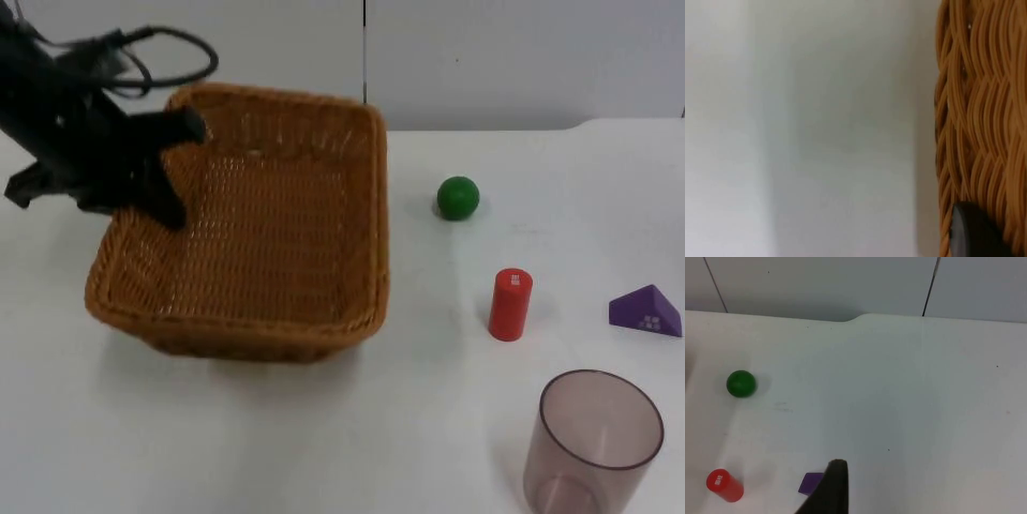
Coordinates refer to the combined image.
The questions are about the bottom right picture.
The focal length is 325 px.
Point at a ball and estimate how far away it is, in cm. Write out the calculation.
Position in the image: (740, 384)
Opposite edges: (741, 370), (741, 398)
Span in pixels = 398 − 370 = 28 px
Actual span ≈ 4.4 cm
Depth = focal length × actual span ÷ span in pixels = 325 × 4.4 ÷ 28 = 51.1 cm
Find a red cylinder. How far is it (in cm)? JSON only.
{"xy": [724, 485], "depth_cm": 40.5}
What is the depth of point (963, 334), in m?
0.630
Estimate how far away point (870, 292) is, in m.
0.606
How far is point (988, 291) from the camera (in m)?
0.585
